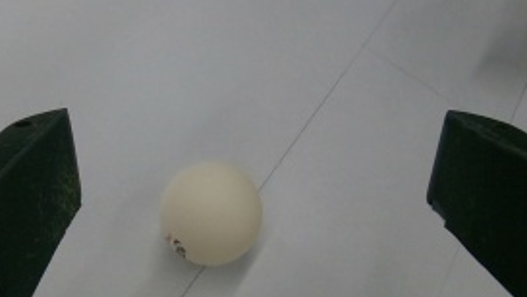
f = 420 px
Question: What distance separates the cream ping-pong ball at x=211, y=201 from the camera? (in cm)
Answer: Somewhere near 14.8 cm.

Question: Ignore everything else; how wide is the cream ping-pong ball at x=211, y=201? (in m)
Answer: Just about 0.037 m.

